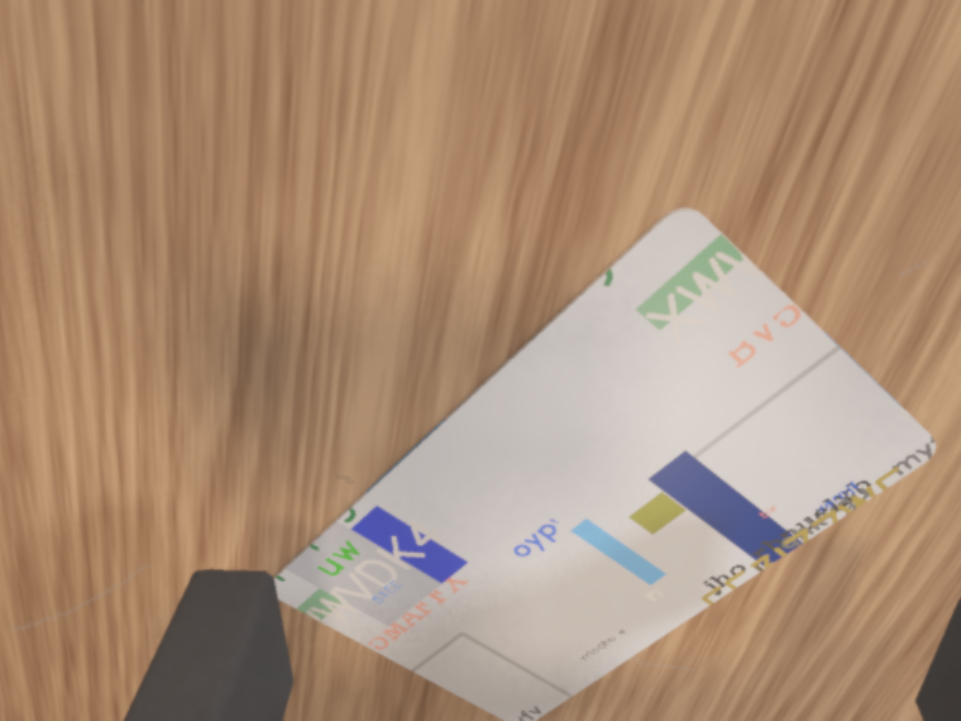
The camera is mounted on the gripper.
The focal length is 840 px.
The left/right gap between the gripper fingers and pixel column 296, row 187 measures 3.5 centimeters left.
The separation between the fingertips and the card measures 2.8 centimeters.
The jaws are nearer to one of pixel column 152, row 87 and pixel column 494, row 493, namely pixel column 494, row 493.
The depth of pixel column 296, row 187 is 9.4 centimeters.
